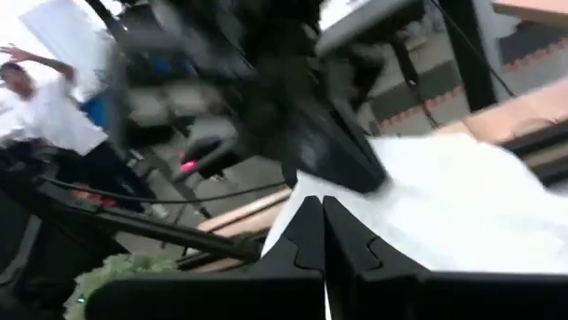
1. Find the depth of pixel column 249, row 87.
approx. 15.4 cm
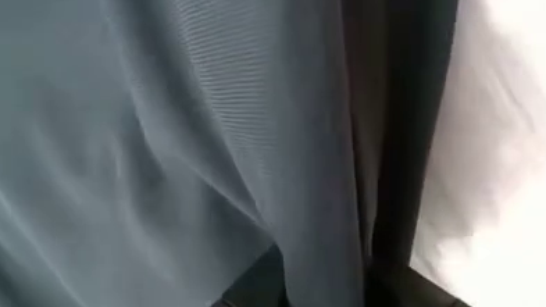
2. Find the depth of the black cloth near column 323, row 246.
approx. 8.4 cm
